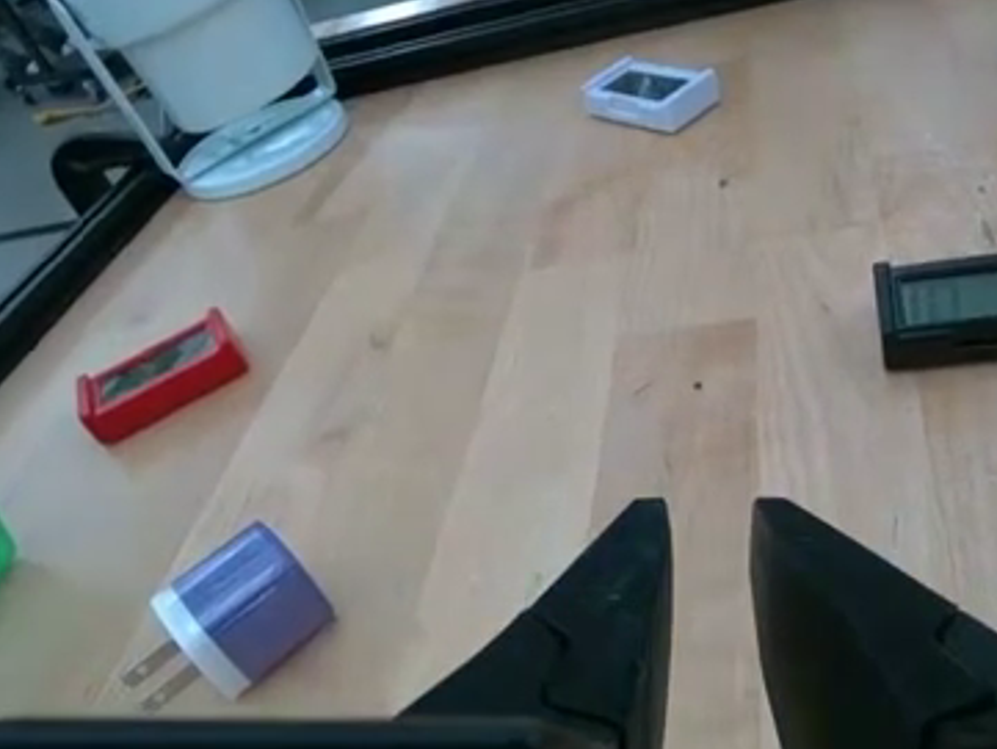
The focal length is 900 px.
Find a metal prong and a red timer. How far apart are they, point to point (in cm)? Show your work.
Metal prong: at (167, 650), depth ~ 24.4 cm
Red timer: at (191, 363), depth ~ 34.8 cm
Offset in the image plane ~ 9.0 cm
Depth offset = 34.8 - 24.4 = 10.4 cm
Total distance = sqrt(offset in the image plane**2 + depth offset**2) = sqrt(9.0**2 + 10.4**2) = 13.8 cm
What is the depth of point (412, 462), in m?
0.292
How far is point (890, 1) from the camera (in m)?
0.461
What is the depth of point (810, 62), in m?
0.433
